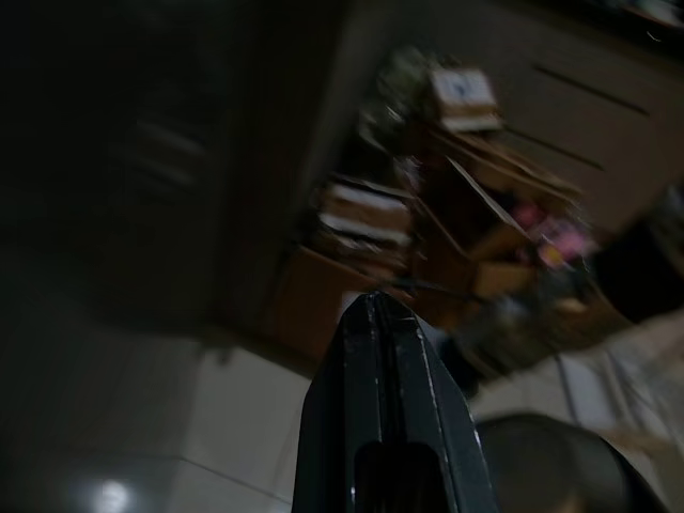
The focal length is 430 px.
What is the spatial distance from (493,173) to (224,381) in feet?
2.164

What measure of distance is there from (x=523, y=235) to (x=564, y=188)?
126 millimetres

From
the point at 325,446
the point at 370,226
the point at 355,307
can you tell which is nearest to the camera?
the point at 325,446

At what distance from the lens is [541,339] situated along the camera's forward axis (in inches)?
11.37

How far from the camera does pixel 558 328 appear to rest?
280 millimetres

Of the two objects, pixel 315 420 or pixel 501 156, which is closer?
pixel 315 420

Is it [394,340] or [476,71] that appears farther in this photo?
[476,71]

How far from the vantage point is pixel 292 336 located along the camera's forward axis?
87.9 cm

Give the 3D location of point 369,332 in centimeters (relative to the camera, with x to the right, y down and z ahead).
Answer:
(0.5, 1.5, 8.3)

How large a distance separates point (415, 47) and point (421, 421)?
1086 millimetres

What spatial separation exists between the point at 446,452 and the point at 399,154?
0.930m

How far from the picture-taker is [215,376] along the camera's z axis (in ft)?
2.663

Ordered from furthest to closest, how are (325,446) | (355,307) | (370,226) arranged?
(370,226) > (355,307) > (325,446)

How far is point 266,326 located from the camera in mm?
876

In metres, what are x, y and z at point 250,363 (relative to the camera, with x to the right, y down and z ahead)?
(-0.182, 0.208, 0.838)

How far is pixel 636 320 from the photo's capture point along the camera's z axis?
0.252m

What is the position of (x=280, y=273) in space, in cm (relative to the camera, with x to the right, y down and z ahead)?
(-12.0, 2.9, 82.5)

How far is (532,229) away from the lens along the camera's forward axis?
852 mm

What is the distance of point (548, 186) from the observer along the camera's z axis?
830mm

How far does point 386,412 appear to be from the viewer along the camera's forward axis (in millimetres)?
71

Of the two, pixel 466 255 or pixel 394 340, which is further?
pixel 466 255

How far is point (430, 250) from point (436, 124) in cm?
26.5

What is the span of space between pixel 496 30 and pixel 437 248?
55.8cm
